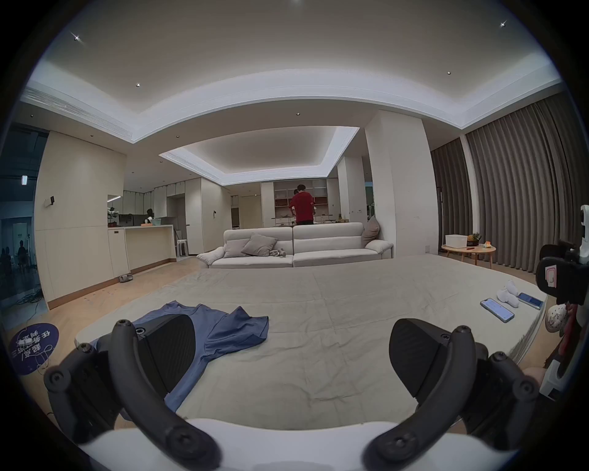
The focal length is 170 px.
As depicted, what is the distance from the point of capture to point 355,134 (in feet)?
8.985

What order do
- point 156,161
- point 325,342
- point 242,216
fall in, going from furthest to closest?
point 242,216 > point 156,161 > point 325,342

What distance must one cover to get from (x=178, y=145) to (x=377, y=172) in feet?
11.139

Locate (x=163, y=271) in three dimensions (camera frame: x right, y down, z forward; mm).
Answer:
(-2659, 726, 2839)

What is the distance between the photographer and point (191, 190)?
449.5 centimetres

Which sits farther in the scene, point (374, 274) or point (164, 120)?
point (164, 120)

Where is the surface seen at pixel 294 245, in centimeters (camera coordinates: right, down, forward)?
(-0.3, 14.8, 267.0)

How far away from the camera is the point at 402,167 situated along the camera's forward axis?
1.919 metres

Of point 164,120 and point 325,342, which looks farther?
point 164,120

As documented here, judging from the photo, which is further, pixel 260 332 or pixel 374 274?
pixel 374 274

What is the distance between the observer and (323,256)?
214.3 centimetres

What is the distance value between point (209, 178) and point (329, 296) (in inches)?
209.44

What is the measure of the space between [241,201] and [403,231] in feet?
21.250

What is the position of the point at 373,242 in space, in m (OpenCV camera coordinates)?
(1.136, 0.086, 2.339)

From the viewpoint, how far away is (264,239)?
257.5cm

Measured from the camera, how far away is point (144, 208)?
4.732 metres

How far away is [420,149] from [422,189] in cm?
61.4

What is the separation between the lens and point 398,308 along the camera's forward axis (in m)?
0.520

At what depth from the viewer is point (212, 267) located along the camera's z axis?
2148mm

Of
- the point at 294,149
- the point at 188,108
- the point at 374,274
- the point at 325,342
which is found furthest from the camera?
the point at 294,149

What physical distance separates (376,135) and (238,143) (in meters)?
2.827

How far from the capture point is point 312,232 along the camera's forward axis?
2.718 meters

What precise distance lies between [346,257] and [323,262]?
0.292m
